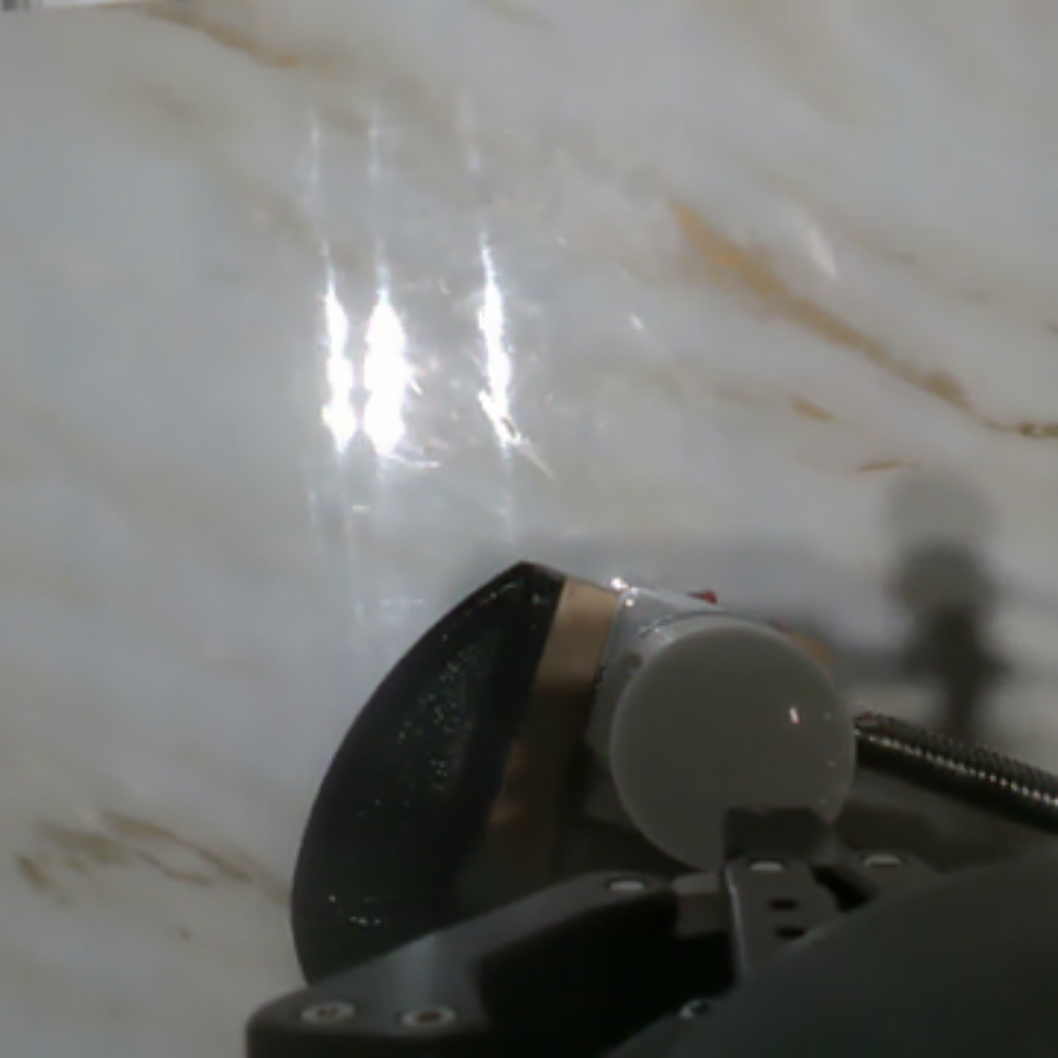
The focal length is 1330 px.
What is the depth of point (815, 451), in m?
0.365
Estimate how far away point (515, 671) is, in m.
0.342
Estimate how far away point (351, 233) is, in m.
0.357
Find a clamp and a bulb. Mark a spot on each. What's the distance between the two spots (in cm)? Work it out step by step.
Clamp: at (427, 792), depth ≈ 34.5 cm
Bulb: at (730, 733), depth ≈ 25.4 cm
Gap across the image ≈ 7.2 cm
Depth gap = 34.5 − 25.4 = 9.1 cm
Distance = √(gap across the image² + depth gap²) = √(7.2² + 9.1²) = 11.6 cm
